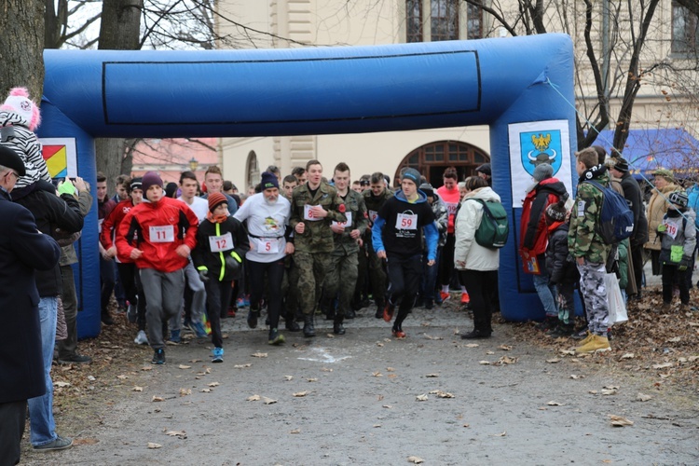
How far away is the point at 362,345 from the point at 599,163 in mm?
3251

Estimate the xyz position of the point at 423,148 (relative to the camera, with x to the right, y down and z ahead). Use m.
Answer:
(2.23, -2.53, 27.27)

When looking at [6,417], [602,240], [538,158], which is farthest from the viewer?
[538,158]

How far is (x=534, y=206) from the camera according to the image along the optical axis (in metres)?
9.95

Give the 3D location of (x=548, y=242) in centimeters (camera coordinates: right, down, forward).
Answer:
(215, 11, 981)

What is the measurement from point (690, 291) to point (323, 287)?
5.98 metres

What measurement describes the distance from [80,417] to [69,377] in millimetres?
1497

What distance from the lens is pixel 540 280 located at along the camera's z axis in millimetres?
10266

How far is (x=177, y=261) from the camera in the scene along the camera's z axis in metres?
9.41

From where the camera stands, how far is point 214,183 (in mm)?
11484

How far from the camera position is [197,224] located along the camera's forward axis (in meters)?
9.52

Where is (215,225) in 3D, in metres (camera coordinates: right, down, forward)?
(-1.43, -0.08, 9.72)

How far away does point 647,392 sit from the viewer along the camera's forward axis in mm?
7289

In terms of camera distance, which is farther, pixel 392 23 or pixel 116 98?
pixel 392 23

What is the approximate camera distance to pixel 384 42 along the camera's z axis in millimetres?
26047

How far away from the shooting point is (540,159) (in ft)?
34.3

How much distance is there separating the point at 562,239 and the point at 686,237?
2.62 m

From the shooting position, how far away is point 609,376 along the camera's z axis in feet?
26.1

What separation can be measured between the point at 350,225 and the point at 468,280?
172 centimetres

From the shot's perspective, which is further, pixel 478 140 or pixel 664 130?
pixel 478 140

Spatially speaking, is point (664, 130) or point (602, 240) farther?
point (664, 130)

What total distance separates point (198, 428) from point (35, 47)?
13.0 feet

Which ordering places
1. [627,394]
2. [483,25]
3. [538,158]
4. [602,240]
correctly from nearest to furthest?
1. [627,394]
2. [602,240]
3. [538,158]
4. [483,25]
